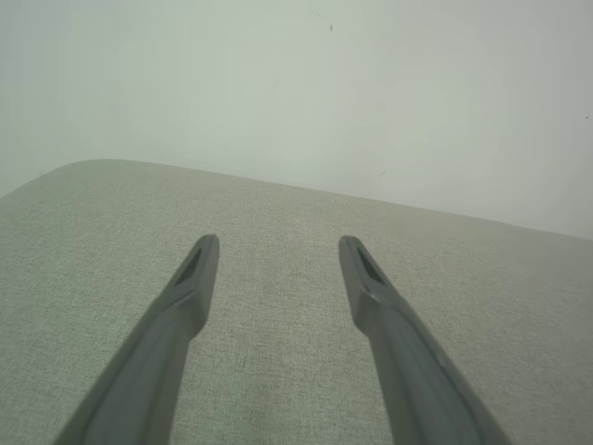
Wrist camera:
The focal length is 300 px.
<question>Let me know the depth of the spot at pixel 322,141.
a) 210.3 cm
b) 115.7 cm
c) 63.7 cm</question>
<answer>c) 63.7 cm</answer>
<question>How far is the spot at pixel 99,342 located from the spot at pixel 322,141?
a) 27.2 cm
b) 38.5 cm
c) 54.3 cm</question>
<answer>c) 54.3 cm</answer>
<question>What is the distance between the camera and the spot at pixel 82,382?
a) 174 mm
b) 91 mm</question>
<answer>a) 174 mm</answer>
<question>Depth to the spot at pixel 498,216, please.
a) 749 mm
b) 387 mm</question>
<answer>a) 749 mm</answer>
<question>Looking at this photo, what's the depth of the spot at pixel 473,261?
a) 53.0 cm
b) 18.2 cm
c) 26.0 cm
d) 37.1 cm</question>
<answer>d) 37.1 cm</answer>
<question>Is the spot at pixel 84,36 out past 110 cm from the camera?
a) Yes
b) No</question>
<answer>b) No</answer>
